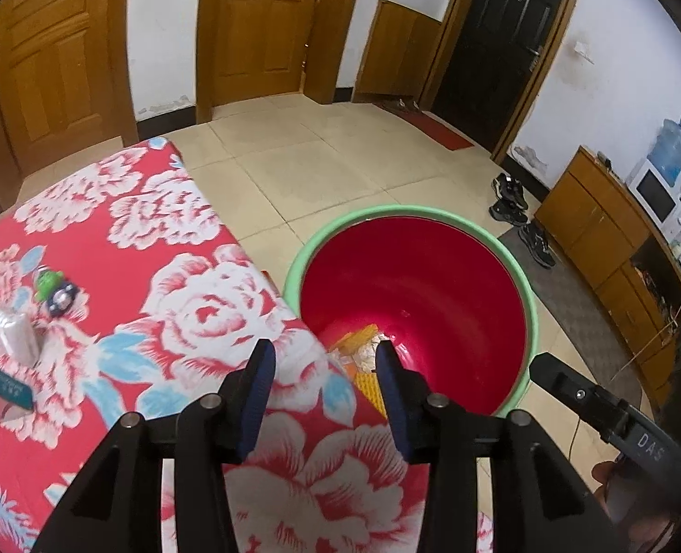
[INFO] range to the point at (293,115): 1563 mm
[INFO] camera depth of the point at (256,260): 874 mm
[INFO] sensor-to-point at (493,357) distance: 281 mm
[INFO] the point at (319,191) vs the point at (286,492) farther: The point at (319,191)
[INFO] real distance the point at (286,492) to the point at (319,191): 1133 mm
